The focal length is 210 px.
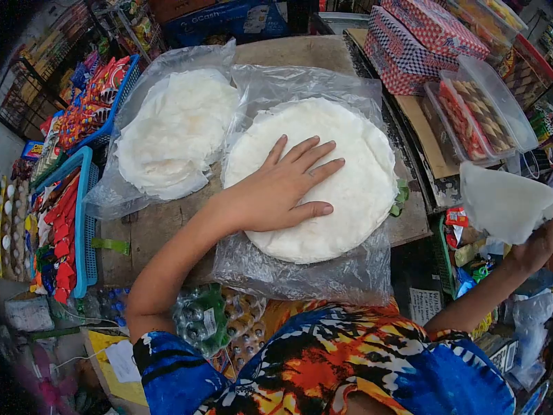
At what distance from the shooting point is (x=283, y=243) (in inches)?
9.96

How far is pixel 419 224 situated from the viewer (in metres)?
0.276

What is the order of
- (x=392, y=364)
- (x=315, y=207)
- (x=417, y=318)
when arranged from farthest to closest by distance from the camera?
1. (x=417, y=318)
2. (x=315, y=207)
3. (x=392, y=364)

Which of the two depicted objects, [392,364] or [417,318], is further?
[417,318]

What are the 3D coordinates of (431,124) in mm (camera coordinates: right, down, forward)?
(281, -156, 293)

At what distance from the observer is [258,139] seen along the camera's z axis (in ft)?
0.953

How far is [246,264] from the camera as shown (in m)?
0.272

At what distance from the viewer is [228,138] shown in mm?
305

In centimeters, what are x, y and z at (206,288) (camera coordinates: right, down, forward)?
(-19.4, 21.7, 52.9)

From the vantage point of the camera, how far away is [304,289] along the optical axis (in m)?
0.286

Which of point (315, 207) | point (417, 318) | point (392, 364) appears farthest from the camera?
point (417, 318)

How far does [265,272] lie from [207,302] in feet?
1.144

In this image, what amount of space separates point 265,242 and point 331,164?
12.7cm

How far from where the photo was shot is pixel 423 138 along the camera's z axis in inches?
11.41

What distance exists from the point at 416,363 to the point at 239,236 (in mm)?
259

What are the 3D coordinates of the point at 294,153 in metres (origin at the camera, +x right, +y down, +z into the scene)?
(0.022, -0.067, 0.259)

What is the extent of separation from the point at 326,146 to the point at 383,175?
0.298 ft

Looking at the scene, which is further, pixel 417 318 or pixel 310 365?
pixel 417 318

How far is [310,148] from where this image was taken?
266 millimetres

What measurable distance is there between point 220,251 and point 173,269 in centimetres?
7.6

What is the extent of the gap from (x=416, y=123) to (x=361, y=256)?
0.258 meters

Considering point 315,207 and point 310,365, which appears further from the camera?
point 315,207

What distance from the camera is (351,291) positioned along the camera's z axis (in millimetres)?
262
